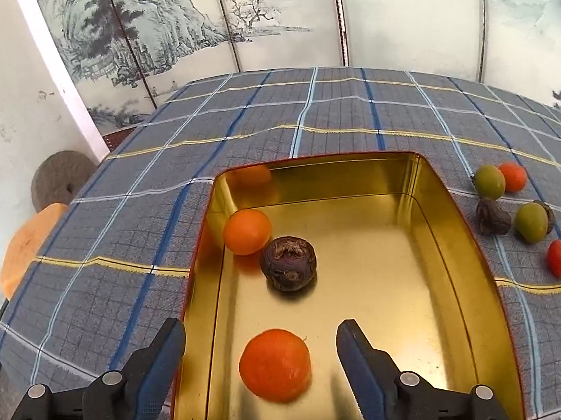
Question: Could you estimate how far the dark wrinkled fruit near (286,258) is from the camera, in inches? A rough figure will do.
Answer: about 7in

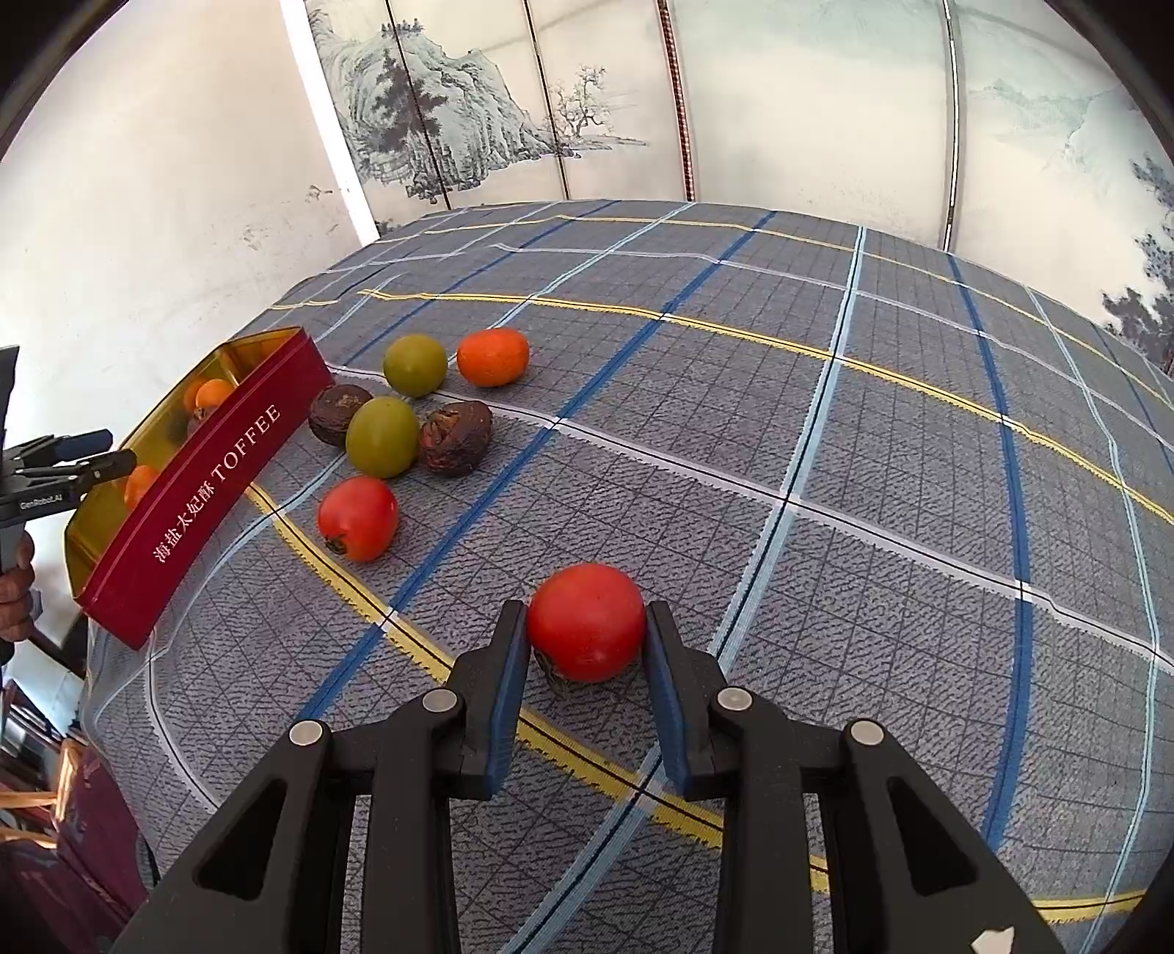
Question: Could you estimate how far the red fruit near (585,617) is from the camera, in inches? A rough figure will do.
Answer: about 4in

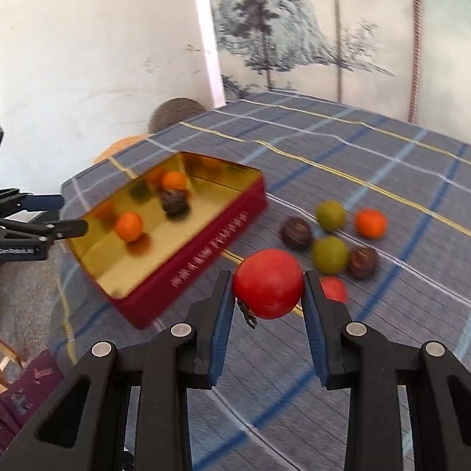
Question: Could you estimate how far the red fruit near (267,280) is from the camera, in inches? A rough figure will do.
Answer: about 4in

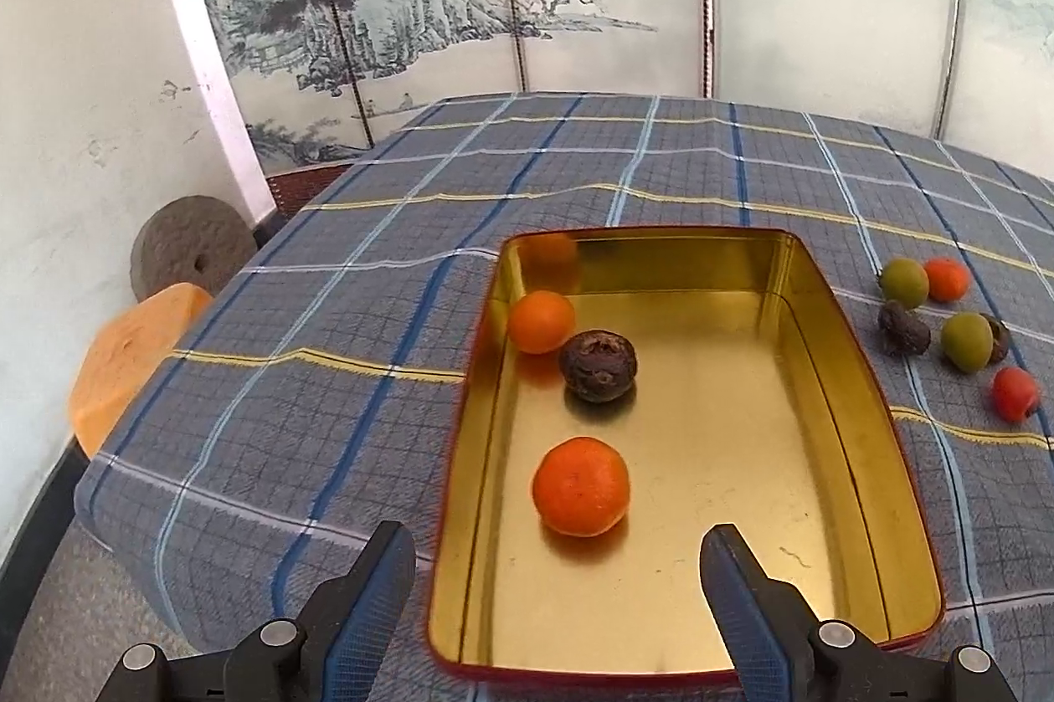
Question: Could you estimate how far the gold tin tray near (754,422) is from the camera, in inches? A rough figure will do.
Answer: about 10in

